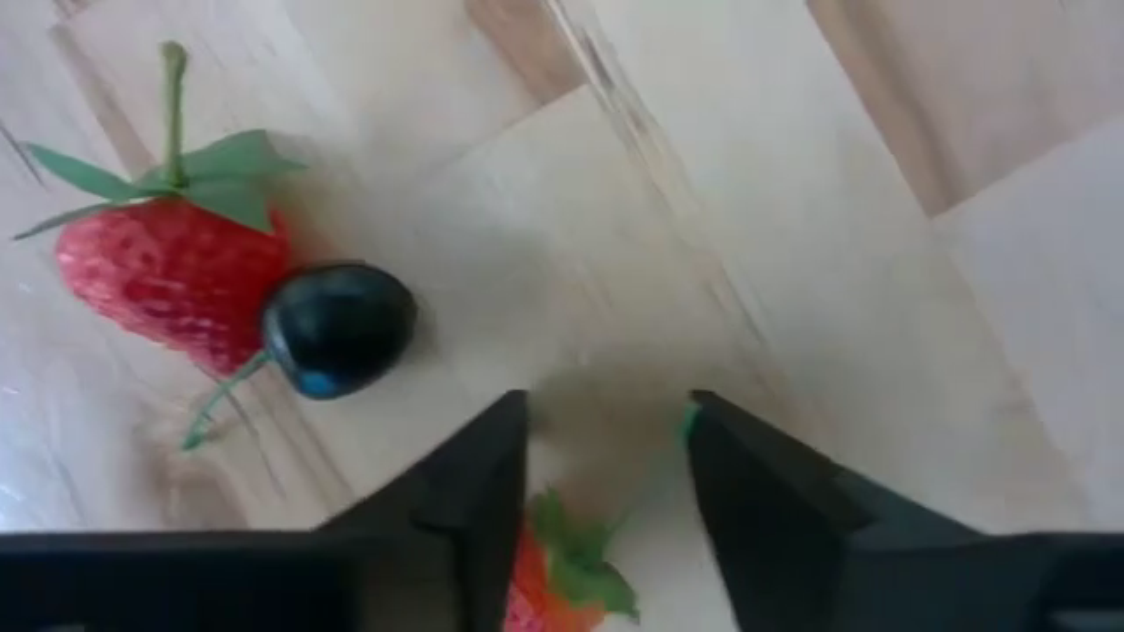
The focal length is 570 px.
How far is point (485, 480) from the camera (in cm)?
6.9
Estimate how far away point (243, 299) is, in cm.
9.3
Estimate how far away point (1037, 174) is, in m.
0.110
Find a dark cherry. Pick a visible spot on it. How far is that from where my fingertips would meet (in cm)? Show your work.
Where the fingertips would meet: pixel (619, 420), depth ≈ 11.0 cm
Dark cherry: pixel (343, 329), depth ≈ 9.1 cm
Ahead = object depth − fingertip depth = 9.1 − 11.0 = -1.9 cm
Right of the fingertips ≈ -4.6 cm
Down from the fingertips ≈ -1.8 cm
Total distance = √(ahead² + right² + down²) = √((-1.9)² + (-4.6)² + (-1.8)²) = 5.3 cm
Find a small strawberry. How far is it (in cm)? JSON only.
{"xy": [559, 583], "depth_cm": 10.7}
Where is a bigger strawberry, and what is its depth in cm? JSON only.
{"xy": [167, 281], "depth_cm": 8.8}
